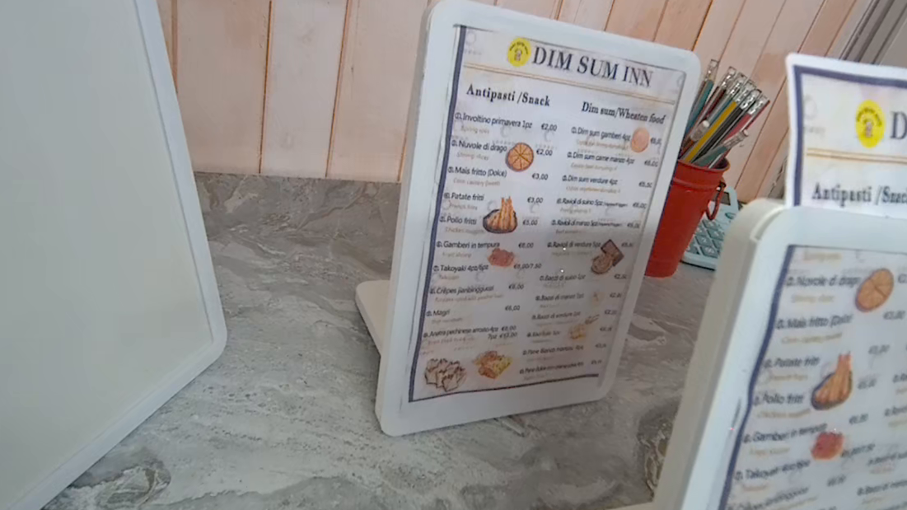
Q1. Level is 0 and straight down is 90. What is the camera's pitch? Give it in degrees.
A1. 33 deg

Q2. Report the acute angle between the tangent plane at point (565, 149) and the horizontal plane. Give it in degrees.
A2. 81 deg

